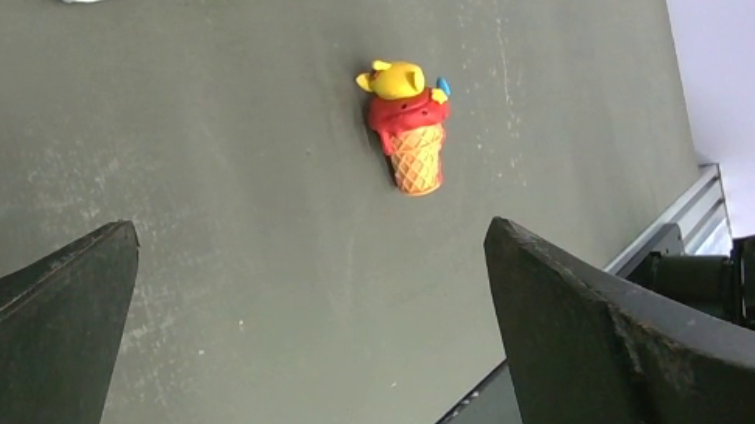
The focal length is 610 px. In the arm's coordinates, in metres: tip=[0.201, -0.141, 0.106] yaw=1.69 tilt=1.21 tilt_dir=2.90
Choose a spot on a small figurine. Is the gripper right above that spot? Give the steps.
Small figurine: at (409, 111)
Going straight down, the gripper lands at: (131, 249)
Gap right in the picture ≈ 0.123 m
Gap up in the picture ≈ 0.069 m
Picture right, in the arm's axes = (cos(yaw), sin(yaw)) = (cos(1.69), sin(1.69)) = (-0.119, 0.993)
Picture up, in the arm's axes = (-sin(yaw), cos(yaw)) = (-0.993, -0.119)
Move = gap right · picture right + gap up · picture up = 0.123 · (-0.119, 0.993) + 0.069 · (-0.993, -0.119) = (-0.083, 0.114) m
Goal = tip + move = (0.201, -0.141) + (-0.083, 0.114) = (0.118, -0.027) m
Distance to move = √((-0.083)² + 0.114²) = 0.141 m
Lined up (within 0.02 m)? 0.141 ≥ 0.02, so no
